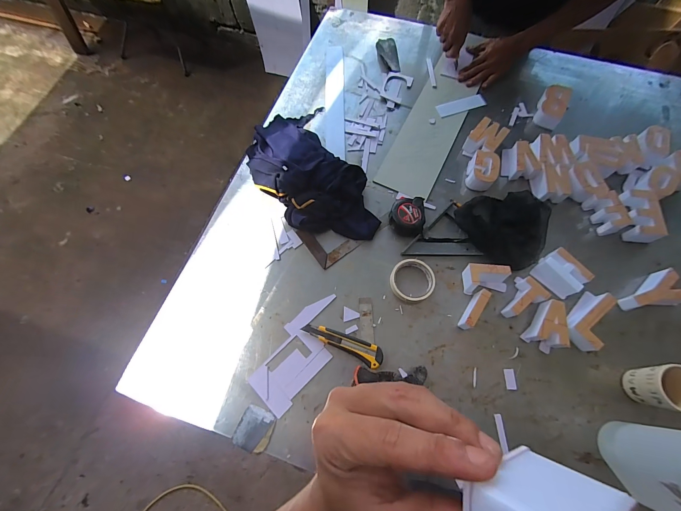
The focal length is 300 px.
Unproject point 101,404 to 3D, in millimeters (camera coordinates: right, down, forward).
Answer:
(-1050, 656, 1333)

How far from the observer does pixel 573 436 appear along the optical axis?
0.549 meters

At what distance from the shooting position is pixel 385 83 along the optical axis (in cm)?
87.1

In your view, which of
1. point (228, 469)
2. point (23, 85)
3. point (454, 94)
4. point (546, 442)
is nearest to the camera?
point (546, 442)

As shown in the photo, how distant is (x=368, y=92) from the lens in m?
0.857

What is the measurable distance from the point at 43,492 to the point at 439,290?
1769 millimetres

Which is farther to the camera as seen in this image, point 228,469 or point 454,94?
point 228,469

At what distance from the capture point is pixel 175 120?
5.938 ft

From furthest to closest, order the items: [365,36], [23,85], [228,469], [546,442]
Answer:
[23,85] > [228,469] > [365,36] > [546,442]

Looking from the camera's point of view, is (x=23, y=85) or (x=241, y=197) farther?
(x=23, y=85)

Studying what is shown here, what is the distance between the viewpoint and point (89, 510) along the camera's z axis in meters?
1.207

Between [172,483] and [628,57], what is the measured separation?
2.769 meters

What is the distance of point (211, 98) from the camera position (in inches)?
74.20

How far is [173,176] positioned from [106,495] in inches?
58.65

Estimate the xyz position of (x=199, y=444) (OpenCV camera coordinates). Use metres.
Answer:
(-0.585, 0.787, 1.262)

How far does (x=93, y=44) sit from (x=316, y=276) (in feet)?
8.360

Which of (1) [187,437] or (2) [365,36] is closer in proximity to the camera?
(2) [365,36]

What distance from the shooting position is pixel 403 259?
2.172 feet

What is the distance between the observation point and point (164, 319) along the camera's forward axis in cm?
63.9

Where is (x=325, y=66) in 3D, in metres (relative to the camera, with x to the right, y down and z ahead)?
(-0.046, -0.564, 0.905)

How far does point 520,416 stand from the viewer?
0.559 meters

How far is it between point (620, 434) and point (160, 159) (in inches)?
81.67

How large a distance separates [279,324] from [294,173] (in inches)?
13.27
